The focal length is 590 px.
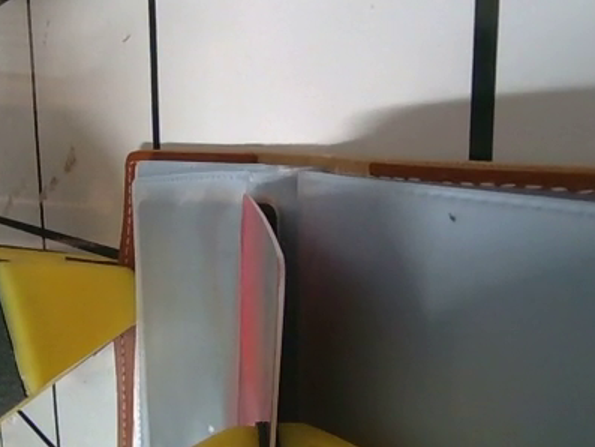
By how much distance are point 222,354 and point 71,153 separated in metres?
0.12

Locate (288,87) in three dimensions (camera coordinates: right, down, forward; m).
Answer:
(-0.002, -0.028, 0.122)

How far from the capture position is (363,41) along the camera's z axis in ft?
0.35

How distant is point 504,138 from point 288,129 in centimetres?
4.8

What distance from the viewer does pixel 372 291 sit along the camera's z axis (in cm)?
10.1

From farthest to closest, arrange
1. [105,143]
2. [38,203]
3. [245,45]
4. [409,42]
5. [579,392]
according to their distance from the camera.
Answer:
[38,203] > [105,143] > [245,45] > [409,42] > [579,392]

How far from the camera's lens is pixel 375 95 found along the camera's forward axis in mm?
106

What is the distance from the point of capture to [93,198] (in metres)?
0.20

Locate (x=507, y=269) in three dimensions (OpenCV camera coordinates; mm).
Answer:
(28, 6, 81)

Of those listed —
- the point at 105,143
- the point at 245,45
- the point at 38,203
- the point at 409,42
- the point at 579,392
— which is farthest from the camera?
the point at 38,203

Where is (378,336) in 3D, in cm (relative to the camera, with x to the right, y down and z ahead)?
(1.3, 1.9, 10.0)

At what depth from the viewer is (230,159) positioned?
13.8cm

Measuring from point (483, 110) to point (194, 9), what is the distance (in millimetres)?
84

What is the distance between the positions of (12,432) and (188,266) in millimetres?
241

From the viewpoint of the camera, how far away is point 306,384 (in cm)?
11.7

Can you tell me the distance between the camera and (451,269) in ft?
0.29

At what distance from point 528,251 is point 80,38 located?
0.17 metres

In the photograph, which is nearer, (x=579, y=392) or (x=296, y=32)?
(x=579, y=392)

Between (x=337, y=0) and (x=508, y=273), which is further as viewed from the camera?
(x=337, y=0)

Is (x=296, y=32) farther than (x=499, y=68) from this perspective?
Yes

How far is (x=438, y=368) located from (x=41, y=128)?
19.8cm

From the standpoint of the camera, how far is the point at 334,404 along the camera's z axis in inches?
4.33

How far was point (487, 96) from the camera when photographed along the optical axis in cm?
9.0
